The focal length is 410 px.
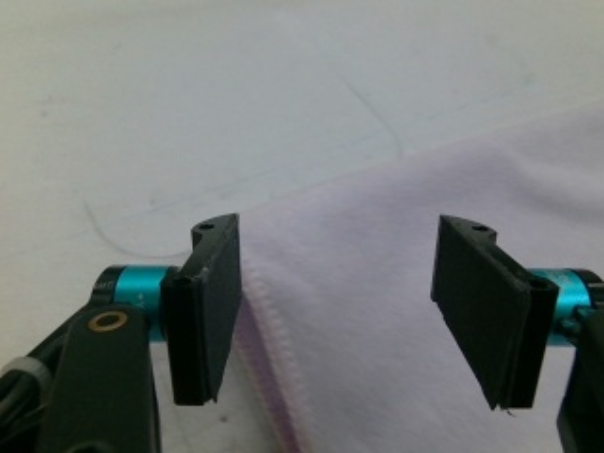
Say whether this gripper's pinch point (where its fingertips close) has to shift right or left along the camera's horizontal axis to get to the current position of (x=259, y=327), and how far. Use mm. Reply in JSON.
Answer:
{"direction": "left", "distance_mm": 21}

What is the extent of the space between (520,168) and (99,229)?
7.76 inches

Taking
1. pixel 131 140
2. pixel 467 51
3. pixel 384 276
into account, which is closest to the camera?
pixel 384 276

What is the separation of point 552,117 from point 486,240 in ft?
0.650

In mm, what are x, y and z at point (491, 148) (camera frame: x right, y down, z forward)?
(99, -41, 215)

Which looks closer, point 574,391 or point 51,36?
point 574,391

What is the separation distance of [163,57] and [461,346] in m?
0.207

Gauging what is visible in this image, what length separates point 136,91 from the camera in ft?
0.656

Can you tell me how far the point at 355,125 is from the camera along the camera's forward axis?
209 mm

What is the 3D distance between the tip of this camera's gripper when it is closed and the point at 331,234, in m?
0.050

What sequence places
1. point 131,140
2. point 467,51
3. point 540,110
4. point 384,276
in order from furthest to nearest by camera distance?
point 467,51, point 540,110, point 131,140, point 384,276

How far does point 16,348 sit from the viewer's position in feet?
0.400

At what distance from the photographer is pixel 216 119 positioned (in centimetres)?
19.6

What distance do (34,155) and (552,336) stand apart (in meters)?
0.187

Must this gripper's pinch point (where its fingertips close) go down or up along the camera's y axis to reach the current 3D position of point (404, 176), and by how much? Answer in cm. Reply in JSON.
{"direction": "up", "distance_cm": 3.1}

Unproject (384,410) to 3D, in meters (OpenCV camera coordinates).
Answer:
(0.026, 0.057, 0.128)

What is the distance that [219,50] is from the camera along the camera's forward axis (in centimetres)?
23.2

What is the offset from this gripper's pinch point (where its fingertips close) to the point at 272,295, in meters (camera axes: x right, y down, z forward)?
(-0.018, 0.015, 0.018)

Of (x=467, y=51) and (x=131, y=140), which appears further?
(x=467, y=51)

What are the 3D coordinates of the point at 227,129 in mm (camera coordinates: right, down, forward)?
(-35, -46, 193)

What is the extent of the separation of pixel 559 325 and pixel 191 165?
0.479ft

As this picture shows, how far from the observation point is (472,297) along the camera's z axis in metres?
0.087

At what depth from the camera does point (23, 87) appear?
0.623 feet

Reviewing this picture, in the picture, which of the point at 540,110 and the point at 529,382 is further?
the point at 540,110

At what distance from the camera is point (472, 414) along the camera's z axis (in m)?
0.131

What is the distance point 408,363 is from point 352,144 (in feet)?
0.351

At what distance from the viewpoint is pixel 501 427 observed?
130 mm
